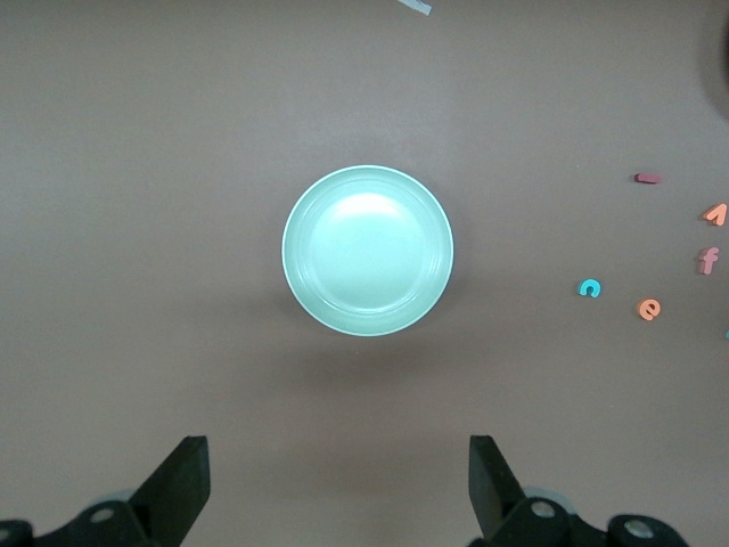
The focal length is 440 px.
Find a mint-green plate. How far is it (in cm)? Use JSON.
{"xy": [368, 238], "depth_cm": 52.6}
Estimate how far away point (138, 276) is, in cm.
53.4
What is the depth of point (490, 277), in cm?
53.9
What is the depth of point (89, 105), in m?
0.50
